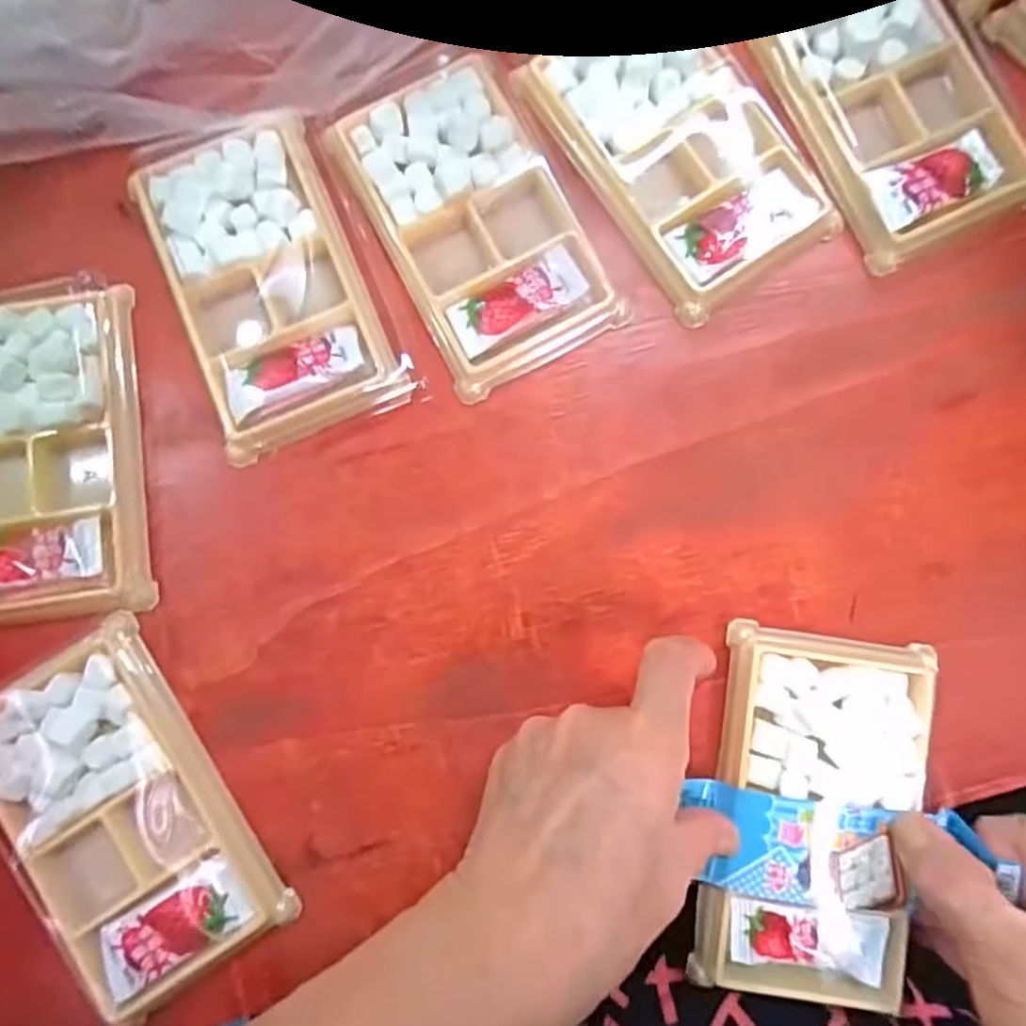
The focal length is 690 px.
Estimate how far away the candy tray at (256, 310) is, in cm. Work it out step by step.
Edge pixels: (210, 138), (321, 430)
Real size ≈ 12.7 cm
Size in the image = √((321 − 210)² + (430 − 138)²) = 312 px
Distance = focal length × real size / size in the image = 690 × 12.7 / 312 = 28.1 cm
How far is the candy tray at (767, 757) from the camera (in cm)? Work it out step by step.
Edge pixels: (836, 638), (794, 999)
Real size ≈ 13.7 cm
Size in the image = √((836 − 794)² + (999 − 638)²) = 363 px
Distance = focal length × real size / size in the image = 690 × 13.7 / 363 = 26.0 cm
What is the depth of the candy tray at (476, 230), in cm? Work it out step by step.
Edge pixels: (401, 87), (548, 362)
Real size ≈ 12.9 cm
Size in the image = √((548 − 401)² + (362 − 87)²) = 312 px
Distance = focal length × real size / size in the image = 690 × 12.9 / 312 = 28.5 cm
